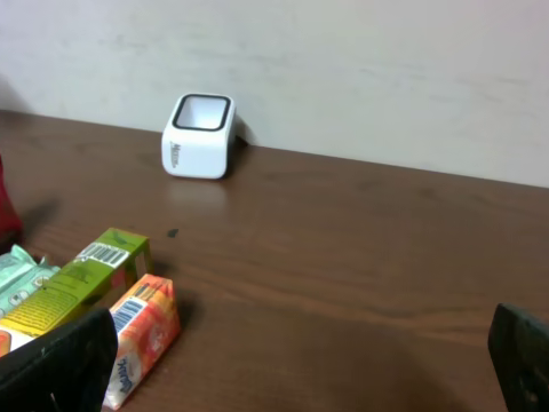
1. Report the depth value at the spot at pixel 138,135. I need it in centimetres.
64.4 cm.
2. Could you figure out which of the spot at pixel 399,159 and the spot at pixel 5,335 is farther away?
The spot at pixel 399,159.
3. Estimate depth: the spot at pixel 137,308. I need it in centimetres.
24.9 cm.
